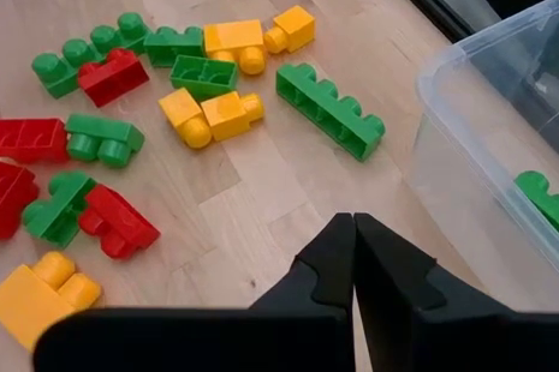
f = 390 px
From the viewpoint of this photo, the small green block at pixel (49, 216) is 12.9 in away.
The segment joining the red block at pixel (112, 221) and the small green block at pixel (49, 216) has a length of 2.1 in.
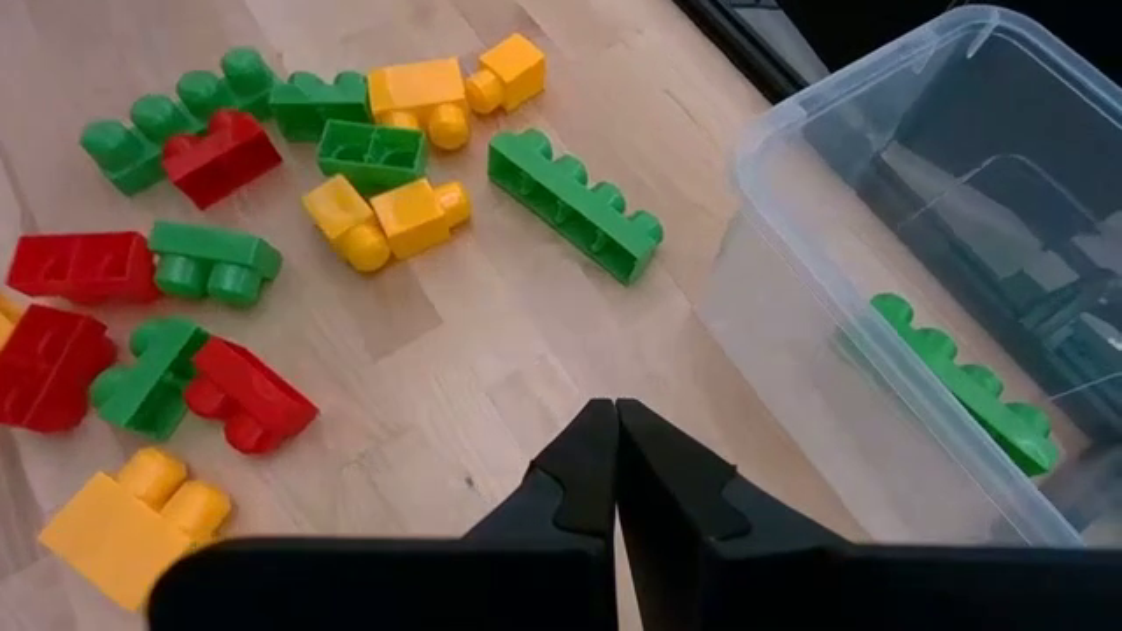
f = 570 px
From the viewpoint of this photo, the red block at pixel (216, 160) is 14.0 in away.
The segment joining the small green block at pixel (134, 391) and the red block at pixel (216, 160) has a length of 6.0 in.
